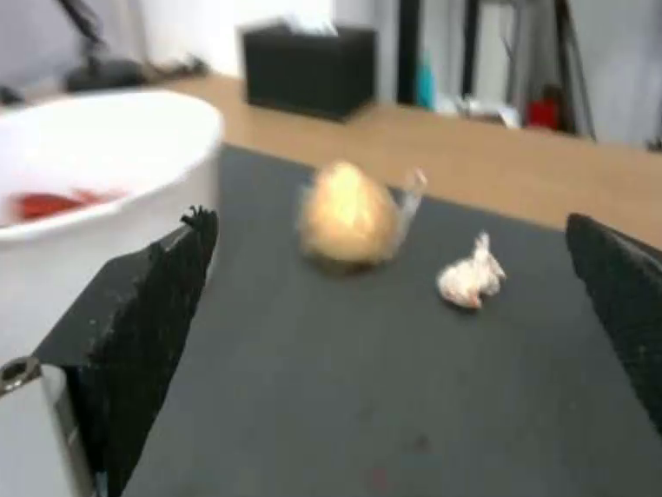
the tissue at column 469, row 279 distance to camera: 317 mm
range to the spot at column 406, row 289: 345 mm
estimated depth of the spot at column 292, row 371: 292 mm
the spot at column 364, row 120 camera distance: 673 mm
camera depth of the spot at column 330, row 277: 363 mm
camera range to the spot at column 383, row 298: 340 mm
